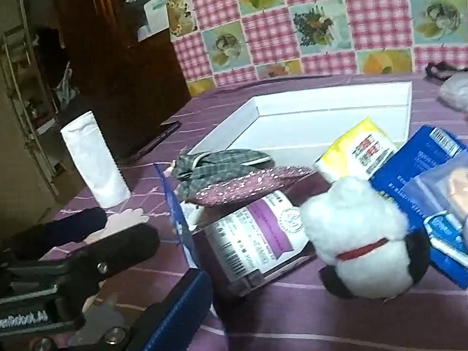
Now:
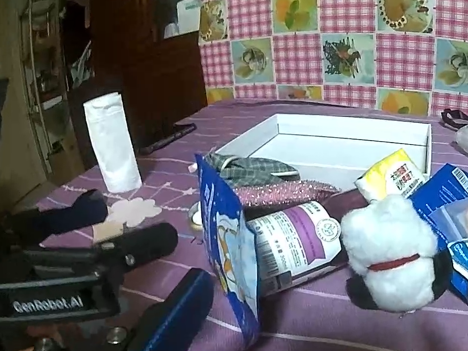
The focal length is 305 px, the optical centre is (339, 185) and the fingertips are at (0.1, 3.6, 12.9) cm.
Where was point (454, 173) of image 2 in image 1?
[432, 134]
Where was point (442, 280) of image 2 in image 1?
[419, 262]
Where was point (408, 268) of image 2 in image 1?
[378, 254]
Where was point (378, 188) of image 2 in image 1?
[338, 168]
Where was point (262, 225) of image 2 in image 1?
[225, 226]
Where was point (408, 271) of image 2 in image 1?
[378, 257]
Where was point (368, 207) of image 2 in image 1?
[326, 193]
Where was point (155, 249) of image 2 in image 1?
[129, 256]
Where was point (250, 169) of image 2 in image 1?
[221, 163]
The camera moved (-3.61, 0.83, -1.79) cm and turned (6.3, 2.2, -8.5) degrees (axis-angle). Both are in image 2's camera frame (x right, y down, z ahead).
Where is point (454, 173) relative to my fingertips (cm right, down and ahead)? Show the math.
In image 1: (432, 134)
Lens distortion: small
Without the rotation = (432, 134) rotated by (-6.3, -2.2, 8.5) degrees = (422, 181)
Shift in x = 422 - 454 = -32 px
Pixels from centre = 422 - 339 = 83 px
Depth = (focal length · move right - pixels from centre · move ahead) / shift = (305 · (-3.61) - 83 · (-1.79)) / (-32) = (-1101.05 - (-148.57)) / (-32) = -952.48 / (-32) = 29.8 cm
Right of the camera ≈ 11.8 cm
Down from the camera ≈ -1.3 cm
Offset = (right, down, depth) - fingertips = (11.8, -1.3, 29.8) - (0.1, 3.6, 12.9) = (11.7, -4.9, 16.9) cm
Between the fingers? no
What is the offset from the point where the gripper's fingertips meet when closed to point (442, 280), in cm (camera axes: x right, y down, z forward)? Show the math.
In image 1: (419, 262)
Lens distortion: too large to triangulate
Estimated depth ≈ 18.6 cm
Right of the camera ≈ 6.8 cm
Down from the camera ≈ 6.3 cm
Offset = (right, down, depth) - fingertips = (6.8, 6.3, 18.6) - (0.1, 3.6, 12.9) = (6.7, 2.7, 5.7) cm
Between the fingers? no
